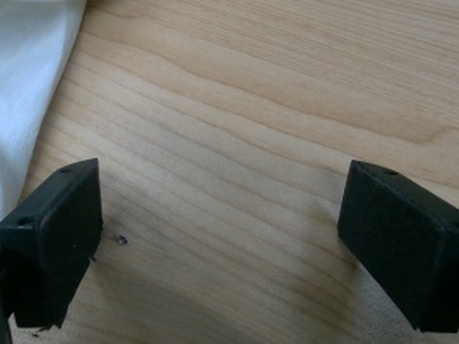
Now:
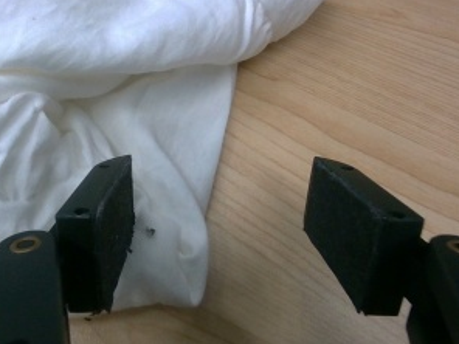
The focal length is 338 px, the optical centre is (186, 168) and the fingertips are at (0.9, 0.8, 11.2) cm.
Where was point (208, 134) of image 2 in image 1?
[32, 82]
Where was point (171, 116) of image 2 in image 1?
out of view
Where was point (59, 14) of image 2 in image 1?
out of view
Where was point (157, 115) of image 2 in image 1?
out of view
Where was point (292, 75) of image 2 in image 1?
[152, 10]
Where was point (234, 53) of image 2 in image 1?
out of view
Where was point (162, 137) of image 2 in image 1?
out of view
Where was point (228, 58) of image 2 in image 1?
out of view
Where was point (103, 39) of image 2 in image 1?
out of view
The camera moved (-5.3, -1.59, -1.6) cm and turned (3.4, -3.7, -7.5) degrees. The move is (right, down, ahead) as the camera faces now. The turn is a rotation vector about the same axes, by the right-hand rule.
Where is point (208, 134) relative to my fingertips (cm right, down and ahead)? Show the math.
Match in image 1: (32, 82)
Lens distortion: small
With the camera's turn undone = (32, 82) rotated by (-3.4, 3.7, 7.5) degrees = (70, 88)
Parallax in x = 70 - 208 = -138 px
Pixels from centre = 70 - 186 = -116 px
Depth = (focal length × move right - pixels from centre × move ahead) / parallax = (338 × (-5.3) - (-116) × (-1.6)) / (-138) = (-1791.4 - 185.6) / (-138) = -1977 / (-138) = 14.3 cm
Right of the camera = (x - centre x) × depth / focal length = (208 - 186) × 14.3 / 338 = 0.9 cm
Down from the camera = (y - centre y) × depth / focal length = (134 - 168) × 14.3 / 338 = -1.4 cm
Offset = (right, down, depth) - fingertips = (0.9, -1.4, 14.3) - (0.9, 0.8, 11.2) = (0.0, -2.2, 3.1) cm
Between the fingers? no
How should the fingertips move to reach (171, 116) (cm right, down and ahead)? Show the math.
Match in image 1: out of view, so can't triangulate
Estimated depth ≈ 14.3 cm
Right of the camera = (x - centre x) × depth / focal length = (171 - 186) × 14.3 / 338 = -0.6 cm
Down from the camera = (y - centre y) × depth / focal length = (116 - 168) × 14.3 / 338 = -2.2 cm
Offset = (right, down, depth) - fingertips = (-0.6, -2.2, 14.3) - (0.9, 0.8, 11.2) = (-1.5, -3.0, 3.1) cm
Between the fingers? no
